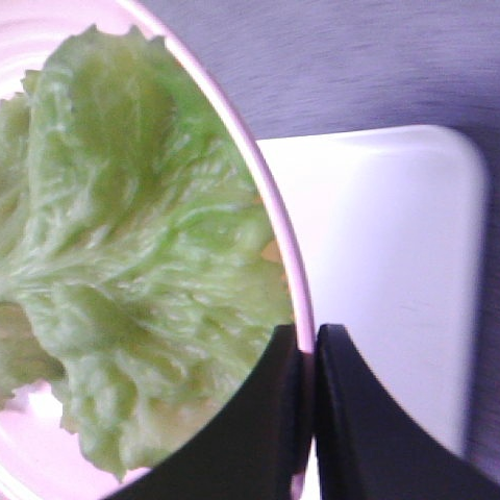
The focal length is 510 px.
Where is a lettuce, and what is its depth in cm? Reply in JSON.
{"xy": [131, 292], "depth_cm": 14.5}
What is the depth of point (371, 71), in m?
0.342
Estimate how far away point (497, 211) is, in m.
0.263
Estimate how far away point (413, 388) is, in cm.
26.1
